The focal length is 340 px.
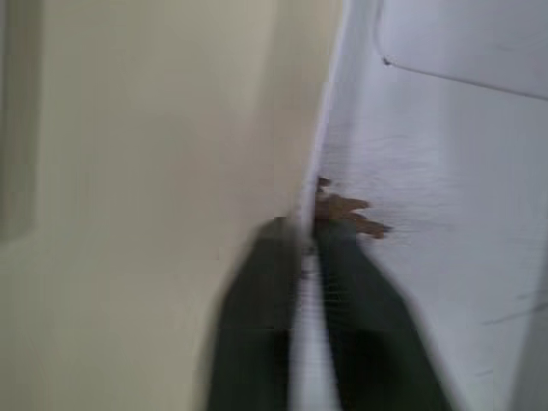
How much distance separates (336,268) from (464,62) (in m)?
0.087

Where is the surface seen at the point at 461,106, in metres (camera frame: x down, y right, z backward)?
(-0.033, 0.063, -0.111)

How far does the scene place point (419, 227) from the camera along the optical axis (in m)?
0.111

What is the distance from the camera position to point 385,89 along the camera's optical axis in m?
0.108

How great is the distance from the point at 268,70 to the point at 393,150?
0.048 m

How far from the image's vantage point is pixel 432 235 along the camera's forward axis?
11.2cm

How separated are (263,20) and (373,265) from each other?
0.279 feet

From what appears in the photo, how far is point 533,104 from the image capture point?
11.3 cm

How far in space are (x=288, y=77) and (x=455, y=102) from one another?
2.19 inches

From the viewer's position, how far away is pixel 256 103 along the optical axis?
11.0 cm

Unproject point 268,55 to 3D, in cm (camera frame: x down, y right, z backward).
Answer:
(-4.9, -0.1, -11.0)

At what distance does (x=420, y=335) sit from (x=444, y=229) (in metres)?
0.060

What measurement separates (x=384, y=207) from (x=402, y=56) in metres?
0.049

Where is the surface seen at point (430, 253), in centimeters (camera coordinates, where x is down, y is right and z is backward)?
(1.6, 5.3, -11.2)

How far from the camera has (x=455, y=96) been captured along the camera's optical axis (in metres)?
0.111

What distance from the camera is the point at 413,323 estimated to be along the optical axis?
6.3 cm

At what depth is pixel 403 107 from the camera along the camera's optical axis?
109 millimetres

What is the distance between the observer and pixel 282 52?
110mm
